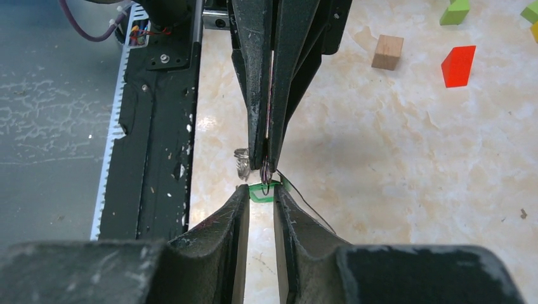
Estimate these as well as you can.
How long is the red block near <456, 64>, as best you can tell? A rough figure will do. Say it as you would aloud.
Five centimetres.
Confirm or deny: the wooden block near <387, 55> is wider than 2 centimetres. Write 1 for yes and 0 for no.
1
What depth does the camera see the red block near <456, 64> at? A rough figure will do. Say it as you would aloud.
Thirty-three centimetres.
